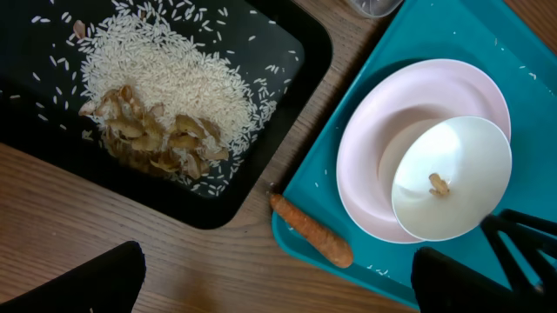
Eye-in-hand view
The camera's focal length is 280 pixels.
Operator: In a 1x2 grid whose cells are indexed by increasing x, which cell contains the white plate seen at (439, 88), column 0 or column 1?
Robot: column 1
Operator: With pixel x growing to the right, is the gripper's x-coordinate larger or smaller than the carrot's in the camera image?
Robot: smaller
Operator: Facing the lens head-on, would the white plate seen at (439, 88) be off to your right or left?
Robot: left
